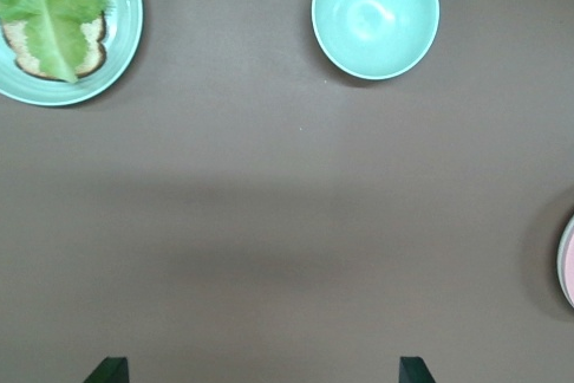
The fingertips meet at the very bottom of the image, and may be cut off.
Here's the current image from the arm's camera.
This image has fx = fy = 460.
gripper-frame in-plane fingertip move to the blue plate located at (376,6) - 0.100m right, then 0.239m up
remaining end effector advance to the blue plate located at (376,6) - 0.363m
